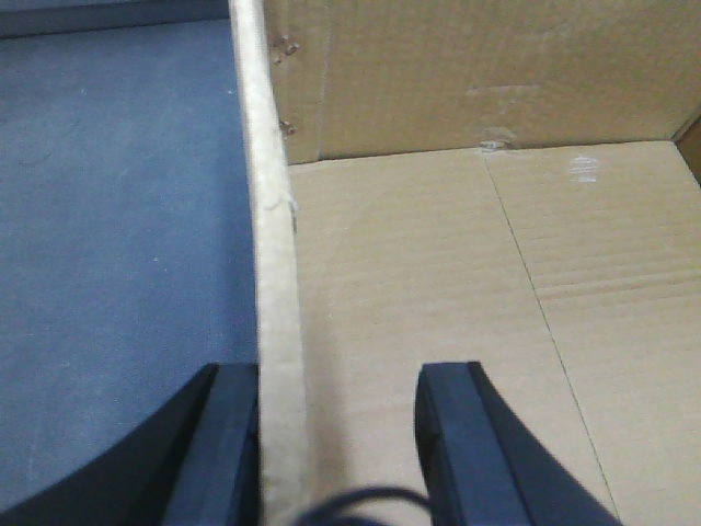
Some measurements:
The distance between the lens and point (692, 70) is 32.3 centimetres.
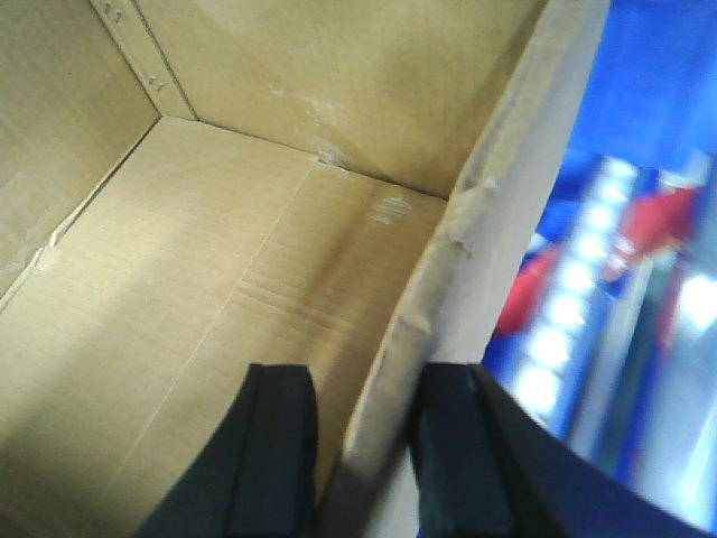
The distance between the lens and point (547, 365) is 39.4 centimetres.
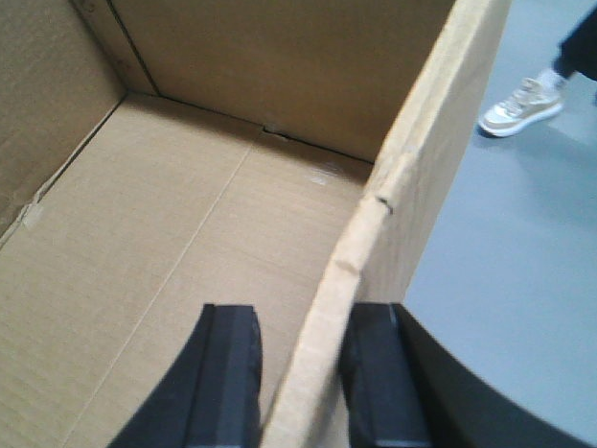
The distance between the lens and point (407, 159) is 12.8 centimetres.
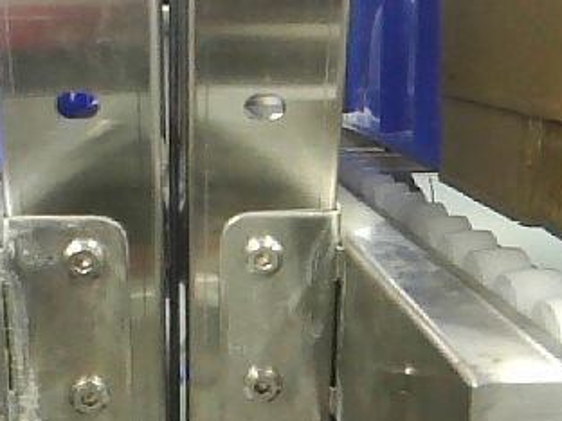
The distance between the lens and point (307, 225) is 29.6 centimetres.
